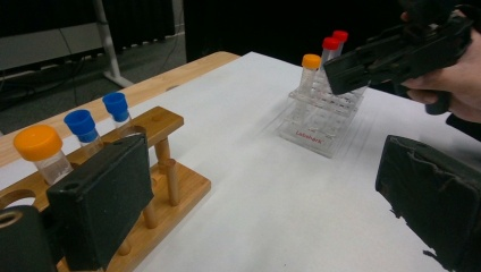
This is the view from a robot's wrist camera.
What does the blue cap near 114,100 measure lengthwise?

about 0.9 inches

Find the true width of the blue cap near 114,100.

about 0.6 inches

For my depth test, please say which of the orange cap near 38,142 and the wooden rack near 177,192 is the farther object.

the wooden rack

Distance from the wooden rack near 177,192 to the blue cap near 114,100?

about 3.9 inches

